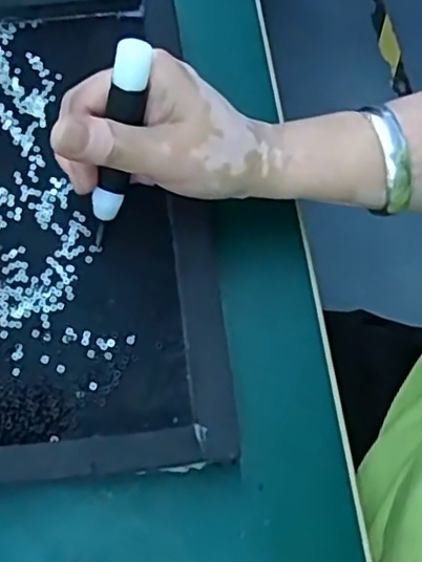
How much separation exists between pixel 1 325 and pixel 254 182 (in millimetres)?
149

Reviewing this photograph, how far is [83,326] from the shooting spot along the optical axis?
352mm

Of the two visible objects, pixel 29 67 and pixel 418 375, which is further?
pixel 418 375

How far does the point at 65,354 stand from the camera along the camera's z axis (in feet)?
1.136

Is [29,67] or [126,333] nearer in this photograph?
[126,333]

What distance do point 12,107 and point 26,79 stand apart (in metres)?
0.023

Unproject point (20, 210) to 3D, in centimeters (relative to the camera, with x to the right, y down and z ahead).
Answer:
(-10.7, -4.0, 37.3)

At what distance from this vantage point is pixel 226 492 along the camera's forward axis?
0.350 meters

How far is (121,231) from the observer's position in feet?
1.214

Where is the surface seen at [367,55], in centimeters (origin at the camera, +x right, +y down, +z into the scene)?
(33.1, -47.4, 139.4)

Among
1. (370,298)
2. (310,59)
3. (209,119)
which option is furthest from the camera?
(310,59)

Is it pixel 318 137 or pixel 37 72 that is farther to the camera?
pixel 37 72

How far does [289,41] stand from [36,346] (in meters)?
1.166

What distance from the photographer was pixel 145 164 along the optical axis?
0.303 meters

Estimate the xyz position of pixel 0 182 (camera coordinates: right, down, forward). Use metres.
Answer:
(-0.121, -0.056, 0.377)

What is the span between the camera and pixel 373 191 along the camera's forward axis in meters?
0.354

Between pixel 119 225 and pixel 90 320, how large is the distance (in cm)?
5.5

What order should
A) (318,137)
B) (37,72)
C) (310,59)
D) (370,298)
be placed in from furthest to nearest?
(310,59), (370,298), (37,72), (318,137)

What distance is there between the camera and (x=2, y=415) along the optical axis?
1.083 feet

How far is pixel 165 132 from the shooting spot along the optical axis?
306 millimetres

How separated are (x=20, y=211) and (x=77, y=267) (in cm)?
4.8

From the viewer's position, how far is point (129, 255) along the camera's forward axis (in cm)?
36.8

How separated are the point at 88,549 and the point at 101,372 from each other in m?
0.079
